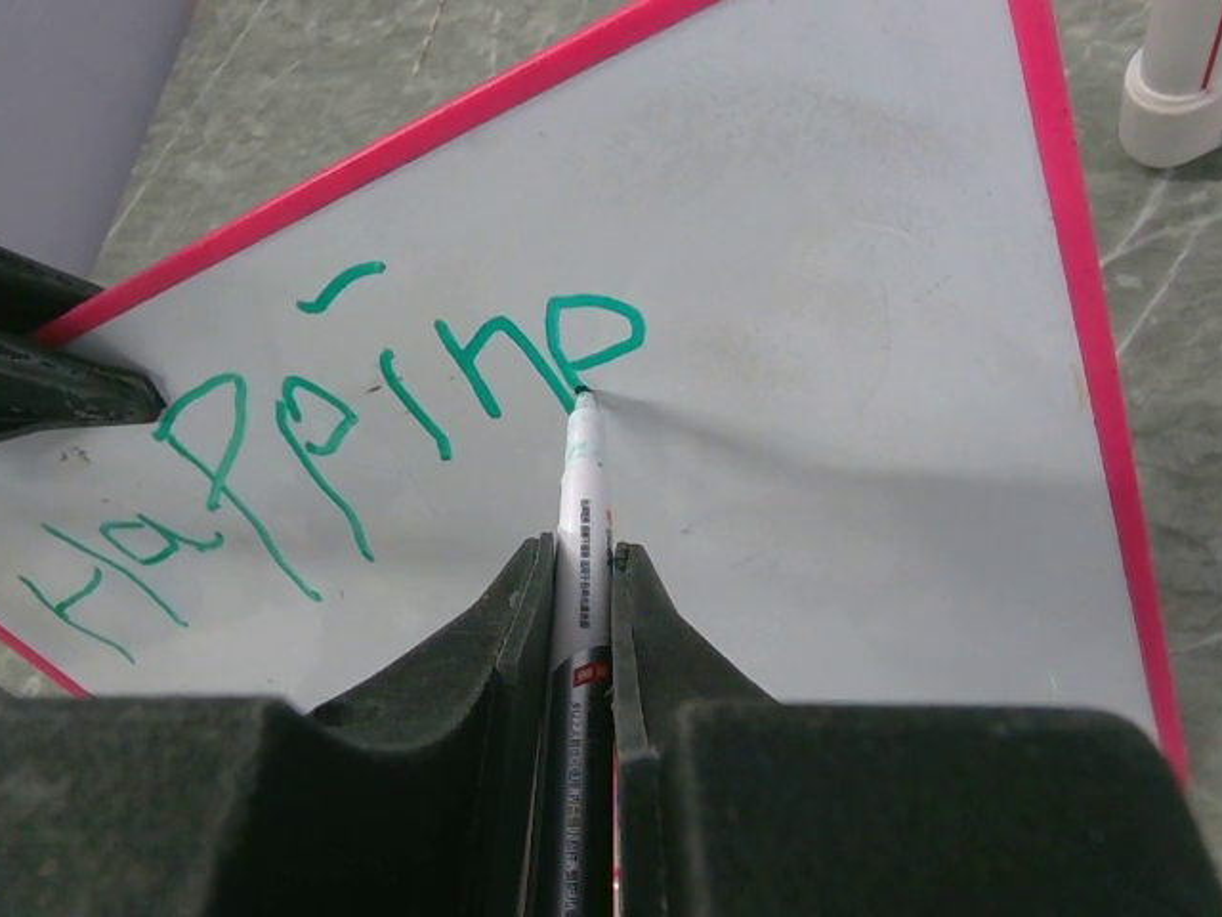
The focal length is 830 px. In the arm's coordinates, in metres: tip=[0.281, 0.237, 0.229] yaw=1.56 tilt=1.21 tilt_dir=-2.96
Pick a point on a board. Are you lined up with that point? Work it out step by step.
Board: pixel (736, 220)
Going straight down, the gripper lands at: (733, 602)
Gap right in the image: about 0.029 m
Gap up in the image: about 0.062 m
Image right, in the arm's axes = (cos(yaw), sin(yaw)) = (cos(1.56), sin(1.56)) = (0.011, 1.000)
Image up, in the arm's axes = (-sin(yaw), cos(yaw)) = (-1.000, 0.011)
Move = gap right * image right + gap up * image up = 0.029 * (0.011, 1.000) + 0.062 * (-1.000, 0.011) = (-0.062, 0.030) m
New position = tip + move = (0.281, 0.237) + (-0.062, 0.030) = (0.219, 0.267) m
Length of the move = sqrt((-0.062)^2 + 0.030^2) = 0.069 m
Lined up (within 0.02 m)? 0.069 >= 0.02, so no
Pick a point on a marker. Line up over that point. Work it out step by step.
Marker: pixel (577, 749)
Going straight down, the gripper lands at: (733, 602)
Gap right in the image: about 0.021 m, ignoring height (the point only appears left of the landing spot because of the viewpoint)
Gap up in the image: about -0.031 m
Image right, in the arm's axes = (cos(yaw), sin(yaw)) = (cos(1.56), sin(1.56)) = (0.011, 1.000)
Image up, in the arm's axes = (-sin(yaw), cos(yaw)) = (-1.000, 0.011)
Move = gap right * image right + gap up * image up = 0.021 * (0.011, 1.000) + (-0.031) * (-1.000, 0.011) = (0.031, 0.021) m
New position = tip + move = (0.281, 0.237) + (0.031, 0.021) = (0.312, 0.258) m
Length of the move = sqrt(0.031^2 + 0.021^2) = 0.037 m
Lined up before moving (within 0.02 m)? 0.037 >= 0.02, so no
